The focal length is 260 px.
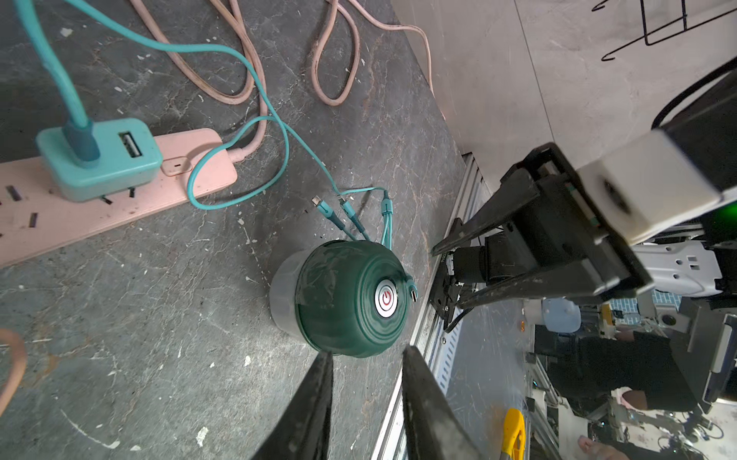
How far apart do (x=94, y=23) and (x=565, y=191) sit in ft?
1.10

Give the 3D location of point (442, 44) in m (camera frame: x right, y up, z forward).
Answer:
(0.163, 0.354, 0.555)

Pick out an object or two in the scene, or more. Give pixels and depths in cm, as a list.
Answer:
- pink power strip (99, 207): 15.1 cm
- grinder (351, 299): 16.6 cm

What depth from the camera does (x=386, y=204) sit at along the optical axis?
1.174ft

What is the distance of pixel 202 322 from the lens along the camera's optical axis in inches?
7.94

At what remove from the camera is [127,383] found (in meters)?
0.17

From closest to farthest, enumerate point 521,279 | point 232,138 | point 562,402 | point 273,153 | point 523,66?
point 521,279 < point 232,138 < point 273,153 < point 523,66 < point 562,402

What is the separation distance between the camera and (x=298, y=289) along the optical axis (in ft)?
0.63

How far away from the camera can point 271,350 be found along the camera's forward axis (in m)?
0.24

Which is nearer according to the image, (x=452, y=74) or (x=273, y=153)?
(x=273, y=153)

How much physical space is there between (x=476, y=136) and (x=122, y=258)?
0.69 m

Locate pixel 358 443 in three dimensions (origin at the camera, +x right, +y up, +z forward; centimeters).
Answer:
(-1.0, -23.7, 29.0)

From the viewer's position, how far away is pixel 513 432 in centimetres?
53.4

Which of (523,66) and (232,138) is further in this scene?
(523,66)

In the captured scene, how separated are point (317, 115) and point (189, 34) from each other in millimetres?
136

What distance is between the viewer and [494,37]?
0.51 m

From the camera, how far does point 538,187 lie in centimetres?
16.3

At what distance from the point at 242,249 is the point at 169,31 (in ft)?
0.60
